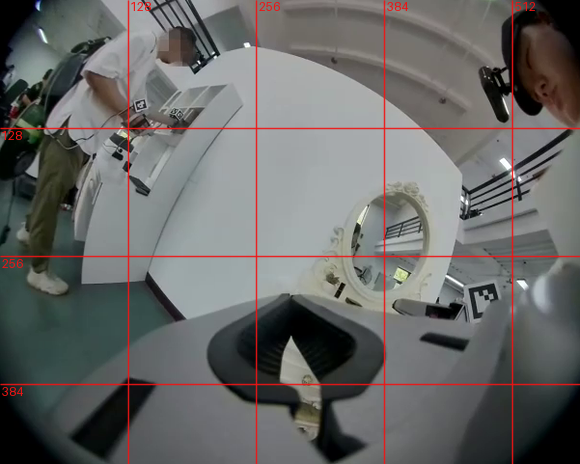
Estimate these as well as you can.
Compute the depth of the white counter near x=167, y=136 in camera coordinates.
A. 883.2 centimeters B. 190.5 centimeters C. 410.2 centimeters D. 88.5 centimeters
D.

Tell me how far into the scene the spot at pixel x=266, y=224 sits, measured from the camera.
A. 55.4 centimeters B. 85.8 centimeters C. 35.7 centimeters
B.

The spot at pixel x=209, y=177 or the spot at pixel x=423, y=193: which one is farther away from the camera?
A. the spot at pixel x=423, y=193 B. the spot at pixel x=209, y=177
B.

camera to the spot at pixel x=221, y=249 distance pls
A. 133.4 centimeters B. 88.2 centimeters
B.

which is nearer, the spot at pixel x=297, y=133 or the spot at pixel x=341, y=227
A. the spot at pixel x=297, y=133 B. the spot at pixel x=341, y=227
B.

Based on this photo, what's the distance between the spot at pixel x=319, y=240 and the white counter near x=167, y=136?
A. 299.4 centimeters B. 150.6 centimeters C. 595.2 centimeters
B.

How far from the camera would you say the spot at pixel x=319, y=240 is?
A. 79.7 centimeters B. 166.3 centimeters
A.

